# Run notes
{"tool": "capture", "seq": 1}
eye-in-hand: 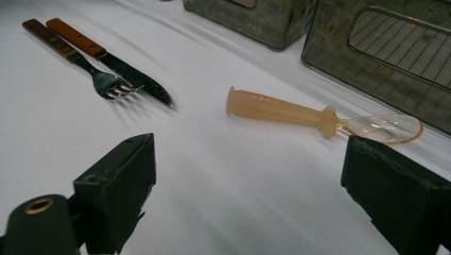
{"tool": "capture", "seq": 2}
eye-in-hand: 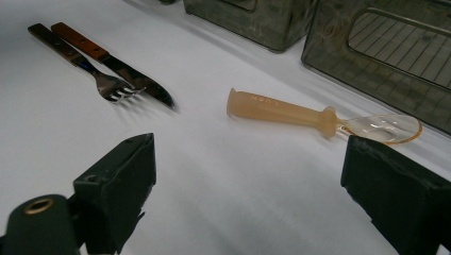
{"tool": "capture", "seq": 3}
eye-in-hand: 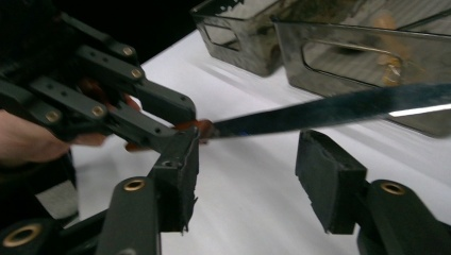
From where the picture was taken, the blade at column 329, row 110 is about 74 mm away.
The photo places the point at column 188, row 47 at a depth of 471 mm.
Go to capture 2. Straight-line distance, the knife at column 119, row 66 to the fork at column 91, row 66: 29 mm.
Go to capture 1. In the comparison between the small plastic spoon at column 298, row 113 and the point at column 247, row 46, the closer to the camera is the small plastic spoon at column 298, row 113.
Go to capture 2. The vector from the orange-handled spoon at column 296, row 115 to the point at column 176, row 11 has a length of 221 mm.
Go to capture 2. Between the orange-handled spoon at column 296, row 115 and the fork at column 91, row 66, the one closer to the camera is the orange-handled spoon.
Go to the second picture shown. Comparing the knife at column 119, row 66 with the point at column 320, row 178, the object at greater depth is the knife at column 119, row 66.
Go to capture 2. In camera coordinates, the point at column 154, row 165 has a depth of 89 mm.
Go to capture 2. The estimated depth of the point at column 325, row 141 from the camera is 162 mm.
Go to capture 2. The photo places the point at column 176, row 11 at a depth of 295 mm.
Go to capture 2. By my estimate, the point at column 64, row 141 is 167 mm from the camera.
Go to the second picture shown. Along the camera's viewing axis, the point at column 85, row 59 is 221 mm out.
